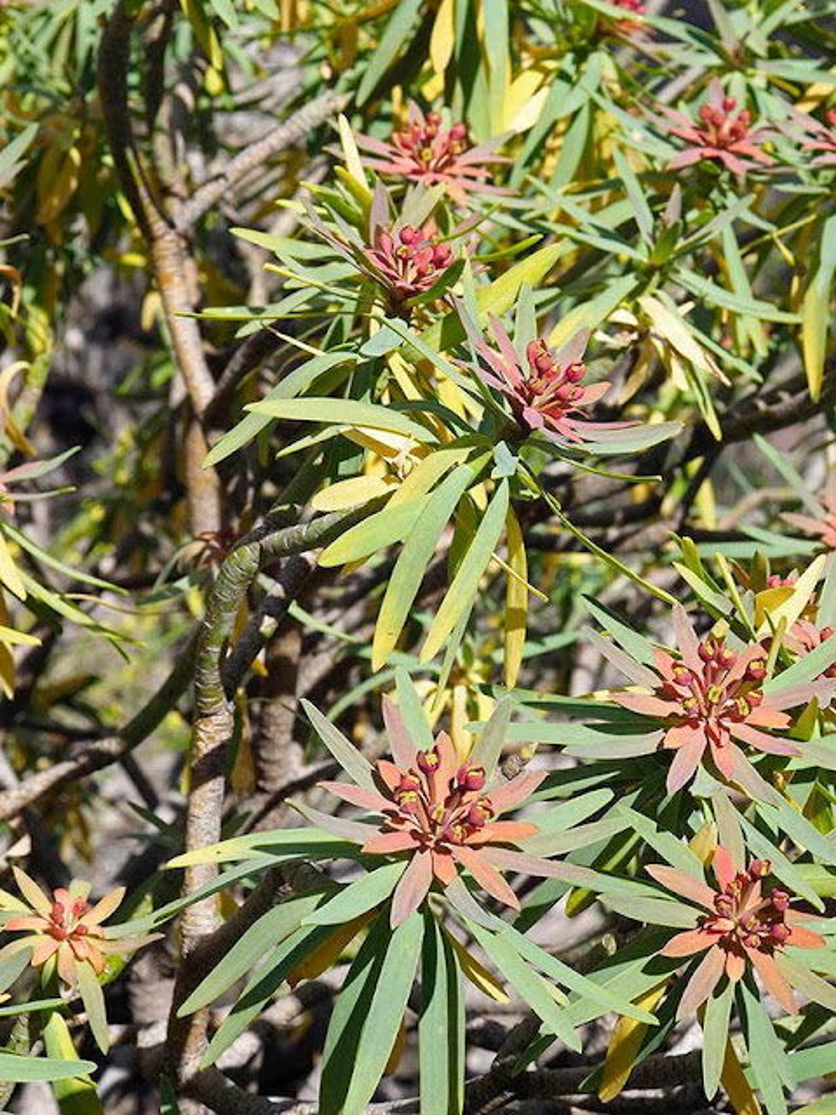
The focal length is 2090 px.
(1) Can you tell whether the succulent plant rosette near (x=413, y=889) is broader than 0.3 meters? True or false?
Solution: false
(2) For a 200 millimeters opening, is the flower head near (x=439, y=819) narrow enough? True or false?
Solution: true
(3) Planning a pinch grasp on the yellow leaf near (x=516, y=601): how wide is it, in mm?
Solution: 8 millimeters
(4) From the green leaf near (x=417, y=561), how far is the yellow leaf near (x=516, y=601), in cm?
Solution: 7.5 centimeters
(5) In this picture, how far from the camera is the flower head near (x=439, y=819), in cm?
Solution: 69.8 centimeters
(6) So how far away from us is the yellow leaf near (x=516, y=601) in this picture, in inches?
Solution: 30.5 inches
